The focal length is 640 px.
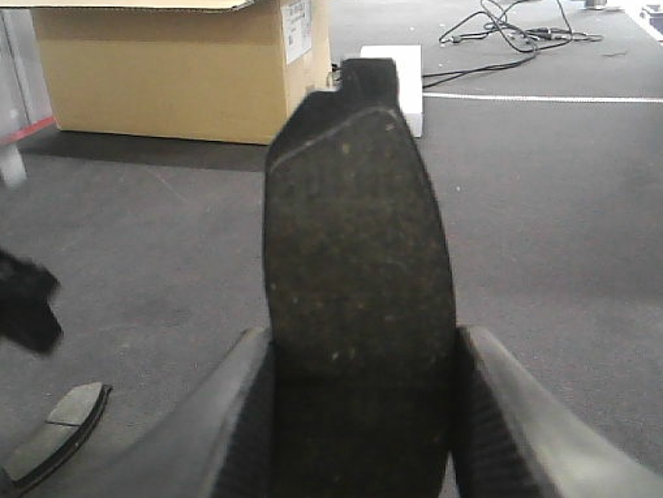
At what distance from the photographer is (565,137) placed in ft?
3.523

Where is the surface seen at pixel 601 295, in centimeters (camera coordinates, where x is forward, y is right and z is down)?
(65.1, 27.5, 4.7)

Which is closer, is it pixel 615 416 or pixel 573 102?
pixel 615 416

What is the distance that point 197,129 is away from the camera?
1134mm

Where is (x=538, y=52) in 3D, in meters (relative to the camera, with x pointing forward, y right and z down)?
(1.673, 0.552, -0.524)

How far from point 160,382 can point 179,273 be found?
0.612ft

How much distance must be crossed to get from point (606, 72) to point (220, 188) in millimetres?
998

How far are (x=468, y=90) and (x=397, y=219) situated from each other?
1334 millimetres

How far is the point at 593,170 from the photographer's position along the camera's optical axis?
3.088 ft

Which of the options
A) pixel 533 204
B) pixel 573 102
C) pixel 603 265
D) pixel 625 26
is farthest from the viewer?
pixel 625 26

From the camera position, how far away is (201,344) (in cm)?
61.7

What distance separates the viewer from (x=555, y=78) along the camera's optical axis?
1.430 m

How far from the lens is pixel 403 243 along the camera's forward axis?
118 mm

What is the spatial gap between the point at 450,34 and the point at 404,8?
0.670 metres

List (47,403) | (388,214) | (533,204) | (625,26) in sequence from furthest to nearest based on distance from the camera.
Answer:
(625,26)
(533,204)
(47,403)
(388,214)

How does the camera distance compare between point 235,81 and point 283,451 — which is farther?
point 235,81

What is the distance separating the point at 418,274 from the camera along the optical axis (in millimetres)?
119

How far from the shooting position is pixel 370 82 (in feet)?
0.376

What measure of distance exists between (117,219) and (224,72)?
13.03 inches

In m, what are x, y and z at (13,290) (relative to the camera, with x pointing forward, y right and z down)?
(0.372, -0.177, 0.022)

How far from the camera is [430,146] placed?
1066 millimetres

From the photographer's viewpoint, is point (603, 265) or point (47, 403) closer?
point (47, 403)

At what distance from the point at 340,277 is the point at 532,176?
874mm
